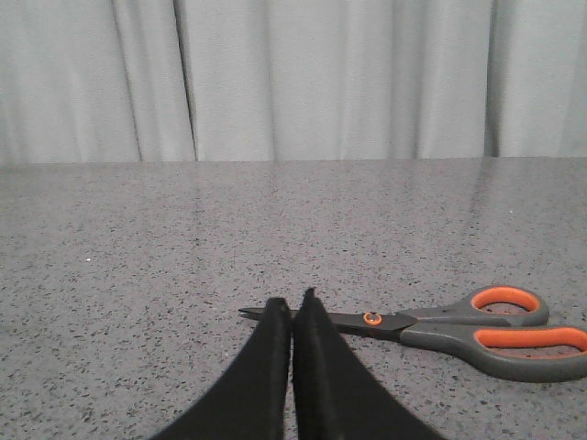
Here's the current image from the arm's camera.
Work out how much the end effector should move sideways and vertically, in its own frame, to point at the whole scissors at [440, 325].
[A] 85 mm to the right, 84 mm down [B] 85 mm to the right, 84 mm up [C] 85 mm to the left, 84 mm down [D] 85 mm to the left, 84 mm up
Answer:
[A] 85 mm to the right, 84 mm down
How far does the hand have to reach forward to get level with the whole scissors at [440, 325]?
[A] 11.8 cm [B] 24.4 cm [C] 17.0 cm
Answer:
[A] 11.8 cm
